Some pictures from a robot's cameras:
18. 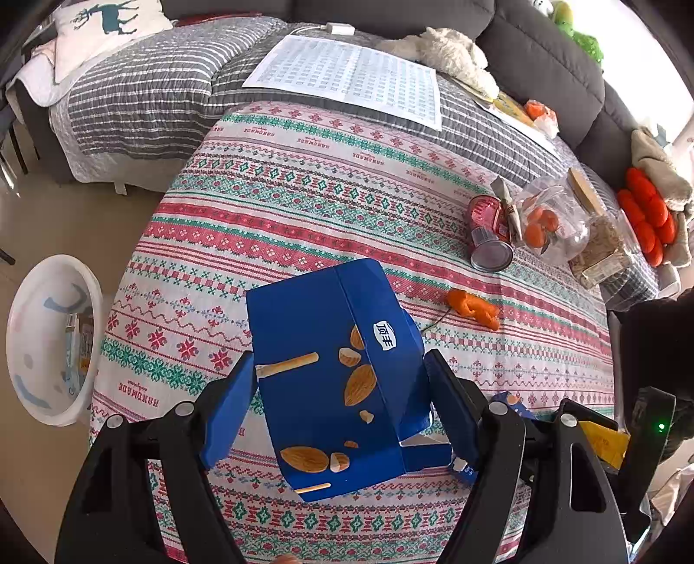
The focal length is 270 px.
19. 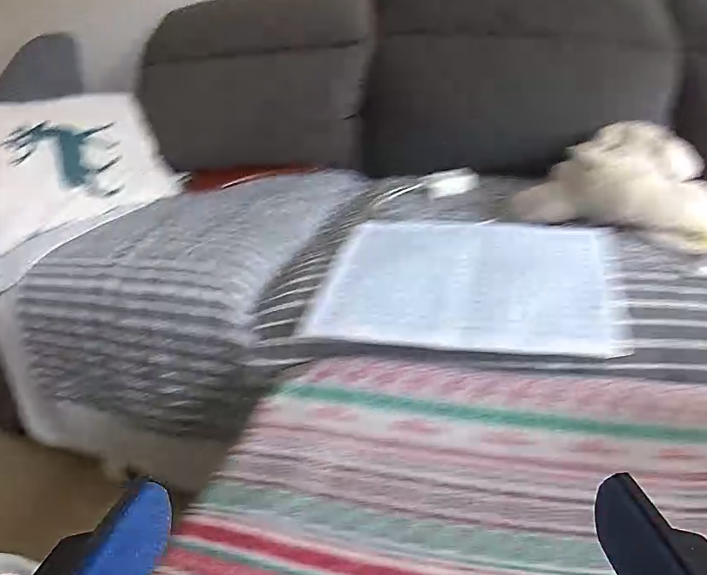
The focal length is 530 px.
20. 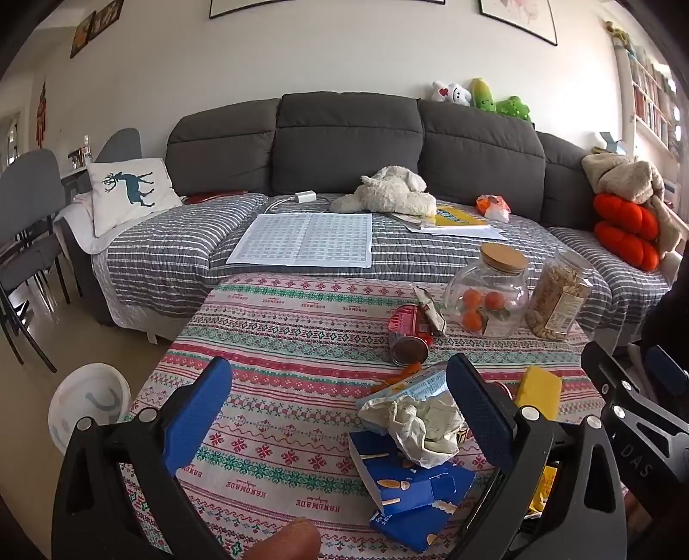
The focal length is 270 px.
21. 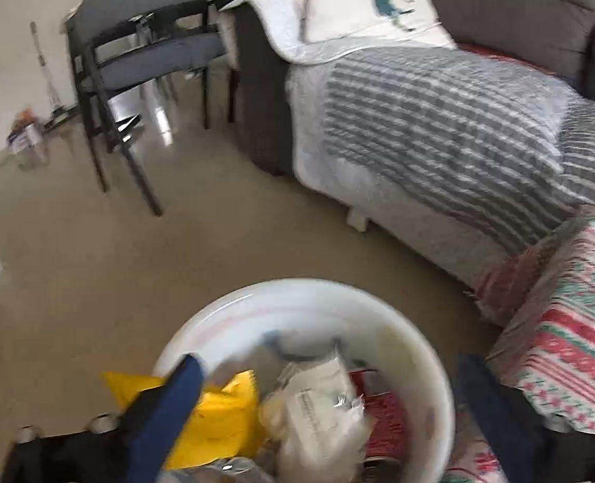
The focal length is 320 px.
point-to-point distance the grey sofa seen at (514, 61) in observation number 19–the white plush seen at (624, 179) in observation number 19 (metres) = 0.377
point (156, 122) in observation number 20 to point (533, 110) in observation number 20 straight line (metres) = 2.004
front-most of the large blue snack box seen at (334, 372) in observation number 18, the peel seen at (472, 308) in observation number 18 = large blue snack box
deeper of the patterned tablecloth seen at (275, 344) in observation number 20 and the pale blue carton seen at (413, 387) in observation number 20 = patterned tablecloth
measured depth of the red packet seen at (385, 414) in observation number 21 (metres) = 0.191
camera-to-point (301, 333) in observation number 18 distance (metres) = 0.115
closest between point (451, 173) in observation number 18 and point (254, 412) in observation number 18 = point (254, 412) in observation number 18
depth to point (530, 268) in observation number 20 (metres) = 0.478
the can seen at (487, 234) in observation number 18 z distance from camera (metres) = 0.243
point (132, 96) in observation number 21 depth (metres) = 2.016
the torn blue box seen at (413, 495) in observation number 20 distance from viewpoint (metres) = 0.151
